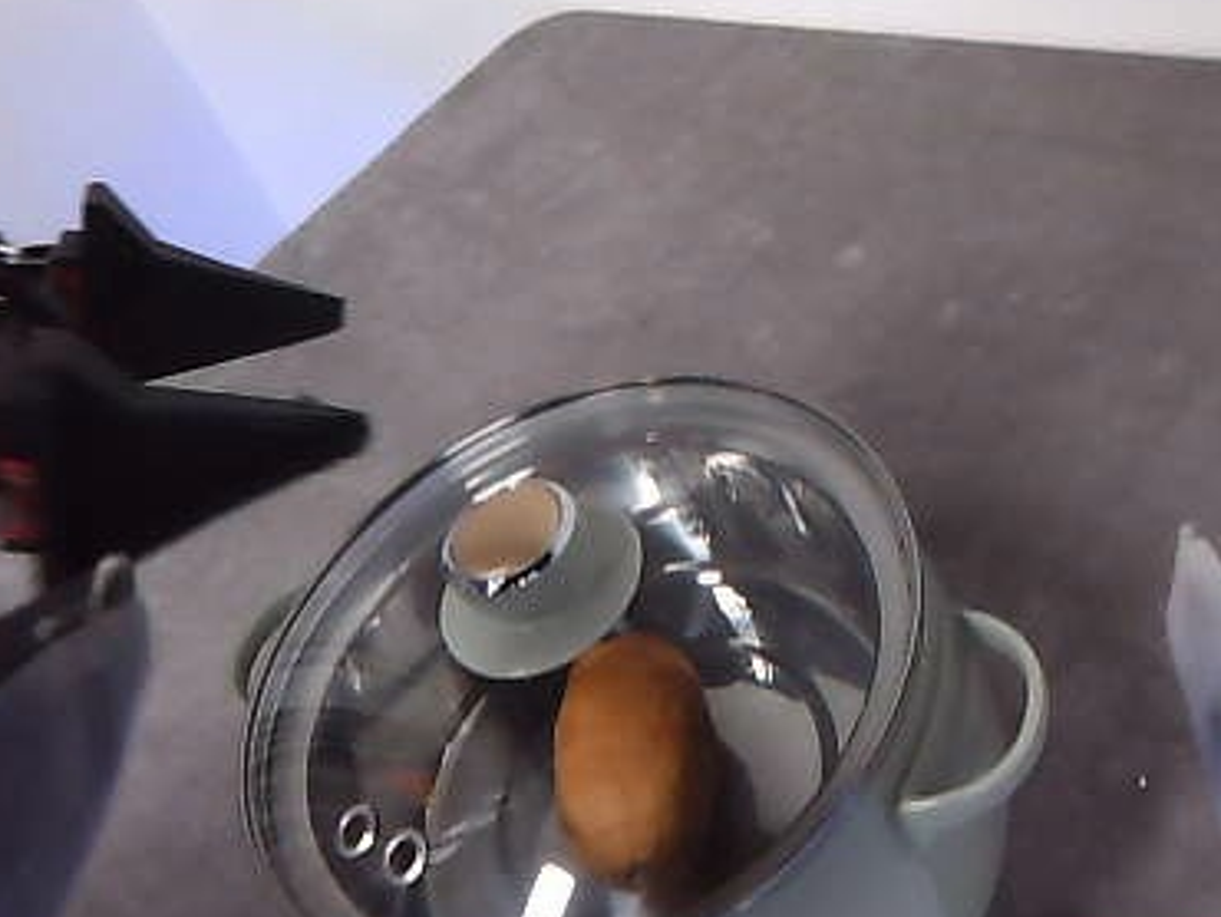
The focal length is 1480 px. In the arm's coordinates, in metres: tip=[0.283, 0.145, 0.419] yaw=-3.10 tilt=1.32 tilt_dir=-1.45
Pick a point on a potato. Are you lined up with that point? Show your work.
Potato: at (631, 753)
Going straight down, the gripper lands: below the picture
Offset right in the picture ≈ -0.095 m
Offset up in the picture ≈ 0.214 m
Picture right, in the arm's axes = (cos(yaw), sin(yaw)) = (cos(-3.10), sin(-3.10)) = (-0.999, -0.042)
Picture up, in the arm's axes = (-sin(yaw), cos(yaw)) = (0.042, -0.999)
Move = offset right × picture right + offset up × picture up = -0.095 × (-0.999, -0.042) + 0.214 × (0.042, -0.999) = (0.104, -0.210) m
Target = tip + move = (0.283, 0.145) + (0.104, -0.210) = (0.387, -0.065) m
Distance to move = √(0.104² + (-0.210)²) = 0.234 m
Lined up (within 0.02 m)? 0.234 ≥ 0.02, so no
